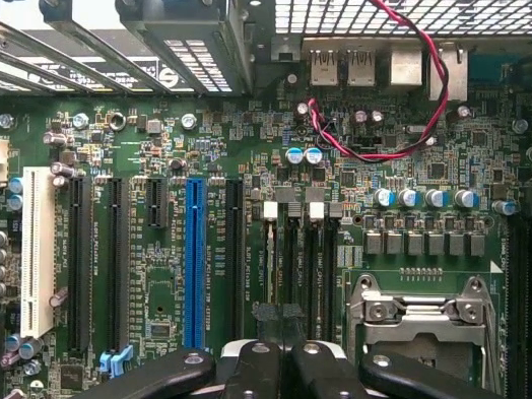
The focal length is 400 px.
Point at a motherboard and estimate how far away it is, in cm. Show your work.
Location: (196, 223)
Opposite edges: (5, 242), (507, 233)
Size in the image = sqrt((507 - 5)^2 + (242 - 233)^2) = 502 px
Physical size: about 26.5 cm
Distance from the camera = focal length * physical size / size in the image = 400 * 26.5 / 502 = 21.1 cm
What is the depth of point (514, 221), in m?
0.202
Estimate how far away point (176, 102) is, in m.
0.212
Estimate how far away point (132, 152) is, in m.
0.213
